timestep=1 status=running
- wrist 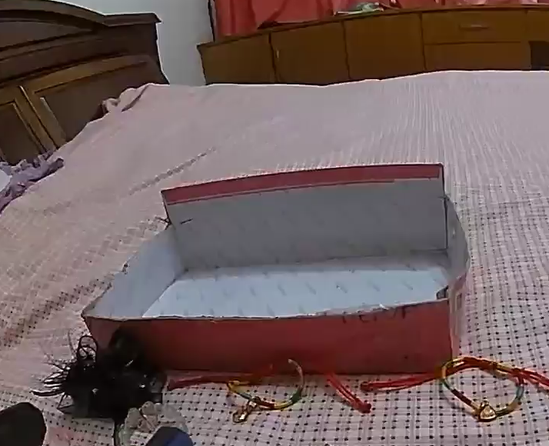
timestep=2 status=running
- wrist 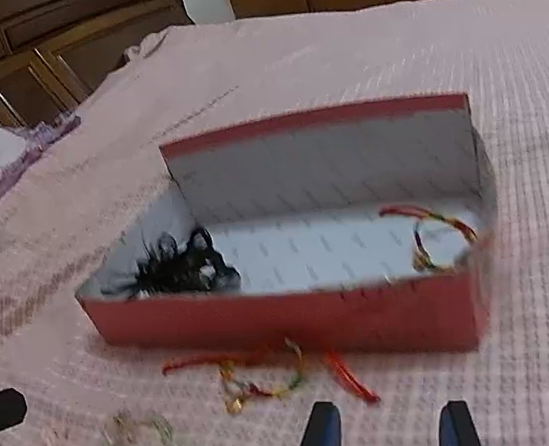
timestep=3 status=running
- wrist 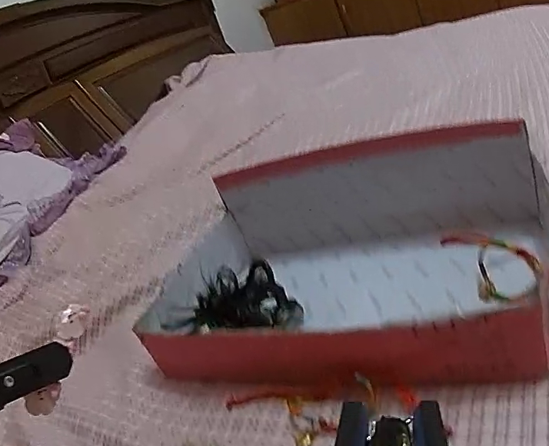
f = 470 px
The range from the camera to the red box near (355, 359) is 23.6 cm.
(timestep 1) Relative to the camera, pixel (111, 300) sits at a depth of 38.3 cm.
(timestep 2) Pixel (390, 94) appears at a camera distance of 56.3 cm.
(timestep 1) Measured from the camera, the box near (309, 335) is 27.5 cm away.
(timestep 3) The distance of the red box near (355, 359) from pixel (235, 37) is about 214.5 cm.
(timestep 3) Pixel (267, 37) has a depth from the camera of 237.1 cm.
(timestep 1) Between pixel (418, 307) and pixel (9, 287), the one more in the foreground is pixel (418, 307).
